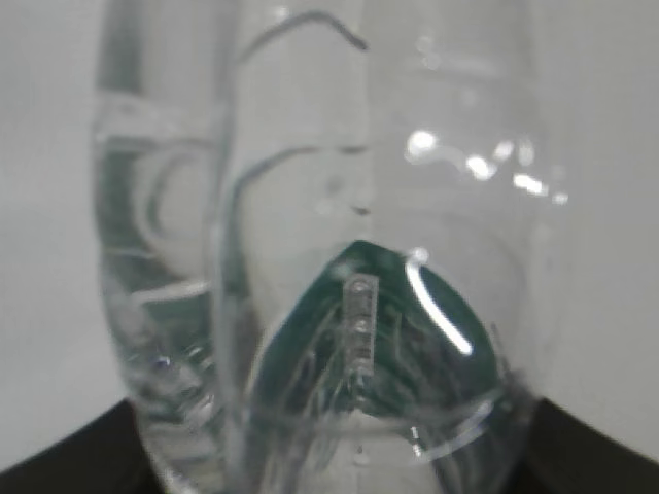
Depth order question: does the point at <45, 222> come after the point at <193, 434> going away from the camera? Yes
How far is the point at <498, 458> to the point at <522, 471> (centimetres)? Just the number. 0.9
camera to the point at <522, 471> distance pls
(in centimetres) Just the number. 6.3
